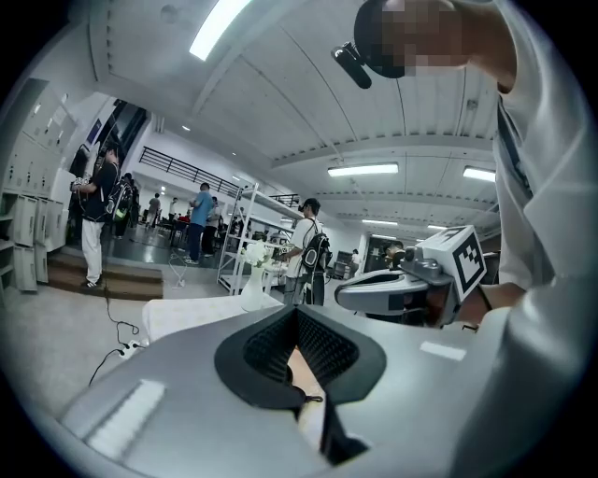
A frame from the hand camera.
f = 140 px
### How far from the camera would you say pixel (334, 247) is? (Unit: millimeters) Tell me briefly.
Relative to the camera, pixel (334, 247) sits at a depth of 4987 mm.

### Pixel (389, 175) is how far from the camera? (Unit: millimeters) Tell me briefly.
In this image, the depth of pixel (389, 175) is roughly 2499 mm.

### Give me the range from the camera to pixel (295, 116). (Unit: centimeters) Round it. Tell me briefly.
The distance between the lens and pixel (295, 116) is 169 cm.

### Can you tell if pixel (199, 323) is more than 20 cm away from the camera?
Yes.

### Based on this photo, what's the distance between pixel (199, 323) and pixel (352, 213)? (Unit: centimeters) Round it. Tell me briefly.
Straight-line distance, pixel (199, 323) to pixel (352, 213): 539 cm.

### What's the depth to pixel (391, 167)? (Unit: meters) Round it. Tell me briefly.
The distance from the camera to pixel (391, 167) is 1.77 m.

